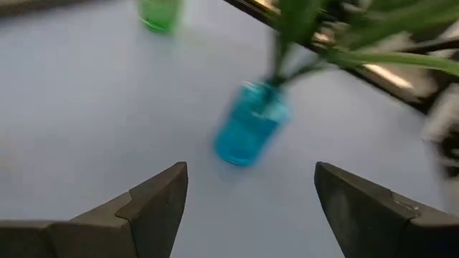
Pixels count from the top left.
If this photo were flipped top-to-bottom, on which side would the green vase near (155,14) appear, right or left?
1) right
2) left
2
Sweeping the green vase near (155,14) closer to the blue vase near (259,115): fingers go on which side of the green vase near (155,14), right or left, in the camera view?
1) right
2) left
2
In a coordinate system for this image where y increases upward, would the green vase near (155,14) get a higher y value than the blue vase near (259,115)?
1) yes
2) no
1
